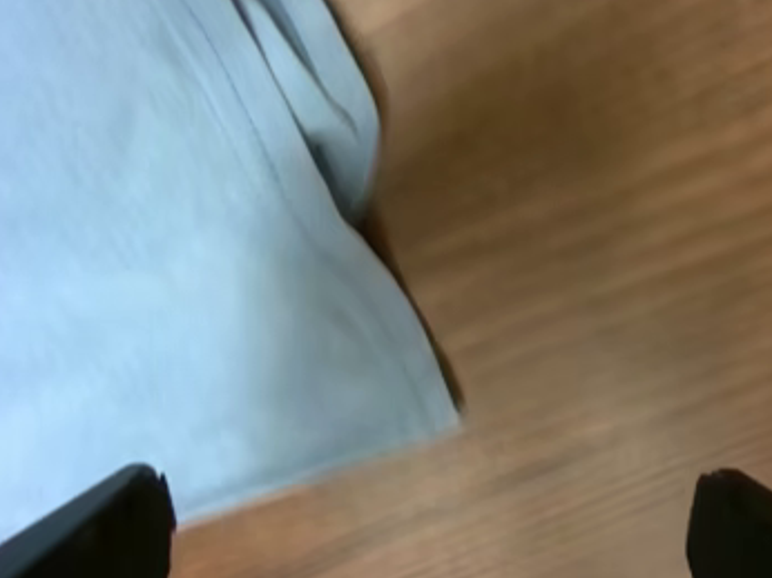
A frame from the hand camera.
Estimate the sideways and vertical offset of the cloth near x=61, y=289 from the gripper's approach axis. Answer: Left: 100 mm and down: 22 mm
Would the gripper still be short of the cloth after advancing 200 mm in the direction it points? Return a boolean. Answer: False
